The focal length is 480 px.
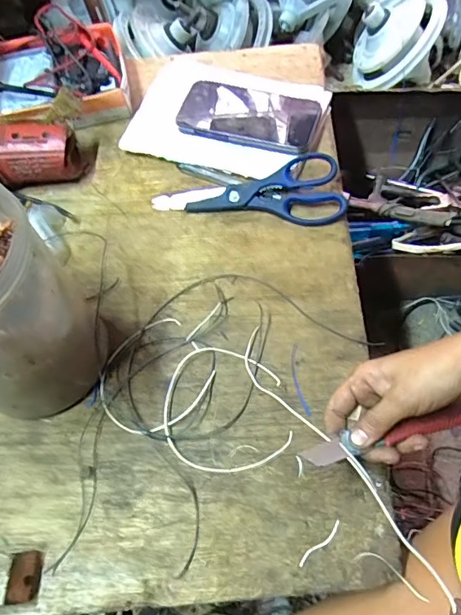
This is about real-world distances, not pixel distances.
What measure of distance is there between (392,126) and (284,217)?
1.299ft

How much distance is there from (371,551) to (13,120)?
0.57 meters

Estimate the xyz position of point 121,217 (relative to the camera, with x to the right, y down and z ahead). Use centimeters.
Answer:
(-11.5, -9.3, 56.5)

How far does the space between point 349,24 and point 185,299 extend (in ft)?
2.32

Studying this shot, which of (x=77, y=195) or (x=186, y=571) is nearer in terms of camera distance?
(x=186, y=571)

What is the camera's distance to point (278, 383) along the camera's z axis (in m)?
0.44

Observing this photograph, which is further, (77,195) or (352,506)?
(77,195)

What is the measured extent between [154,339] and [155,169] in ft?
0.71

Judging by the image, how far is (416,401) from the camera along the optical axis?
1.084ft

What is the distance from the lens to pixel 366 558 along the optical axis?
1.192 feet

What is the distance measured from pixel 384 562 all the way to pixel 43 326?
1.073 ft

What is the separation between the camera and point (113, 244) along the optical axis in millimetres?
549

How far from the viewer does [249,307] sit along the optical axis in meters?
0.49

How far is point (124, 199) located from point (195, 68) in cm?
22.7

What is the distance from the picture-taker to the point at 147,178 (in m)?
0.58

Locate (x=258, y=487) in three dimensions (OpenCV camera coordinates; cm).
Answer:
(2.7, 16.1, 40.3)

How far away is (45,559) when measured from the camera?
0.40 m

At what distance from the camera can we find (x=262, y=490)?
1.317 ft

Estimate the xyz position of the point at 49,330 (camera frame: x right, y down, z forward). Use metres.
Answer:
(-0.135, 0.023, 0.387)

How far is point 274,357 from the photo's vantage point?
459 mm
